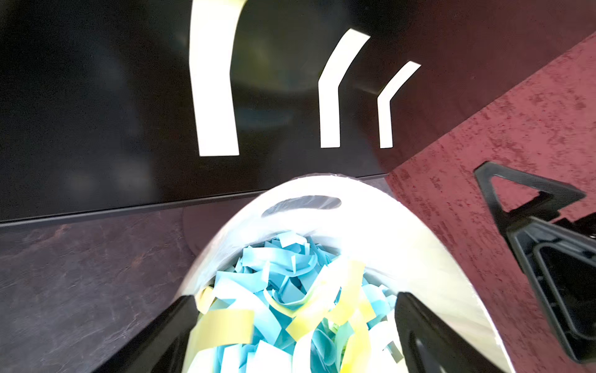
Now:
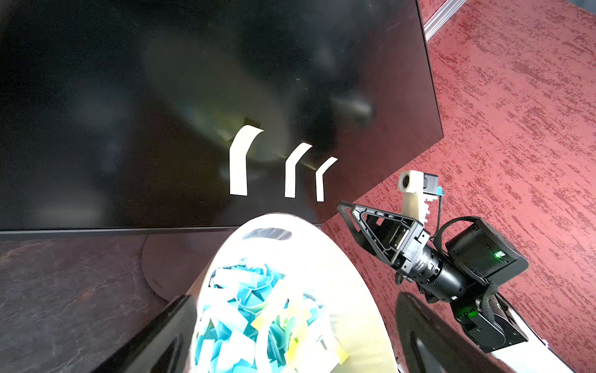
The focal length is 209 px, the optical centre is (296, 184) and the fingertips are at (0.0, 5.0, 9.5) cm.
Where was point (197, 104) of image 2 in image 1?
out of view
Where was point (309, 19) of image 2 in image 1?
out of view
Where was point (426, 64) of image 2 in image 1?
out of view
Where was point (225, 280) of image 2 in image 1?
[256, 261]
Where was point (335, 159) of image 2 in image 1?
[416, 66]
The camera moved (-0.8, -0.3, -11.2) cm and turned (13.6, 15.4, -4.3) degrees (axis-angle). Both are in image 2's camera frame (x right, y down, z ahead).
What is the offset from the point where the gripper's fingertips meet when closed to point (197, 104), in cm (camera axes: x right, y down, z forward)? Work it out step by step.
Match in image 1: out of view, so can't triangulate
Depth ~ 15.9 cm
Right of the camera ~ -7.5 cm
Down from the camera ~ -5.7 cm
From the fingertips = (right, down, depth) - fingertips = (-7.5, -5.7, 15.9) - (0.0, 5.0, 9.5) = (-7.5, -10.7, 6.4) cm
Between the fingers? no
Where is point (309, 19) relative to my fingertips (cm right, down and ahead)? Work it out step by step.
Match in image 1: out of view, so can't triangulate
Depth ~ 14.4 cm
Right of the camera ~ 1.0 cm
Down from the camera ~ -10.7 cm
From the fingertips = (right, down, depth) - fingertips = (1.0, -10.7, 14.4) - (0.0, 5.0, 9.5) = (1.0, -15.7, 4.9) cm
Between the fingers? no
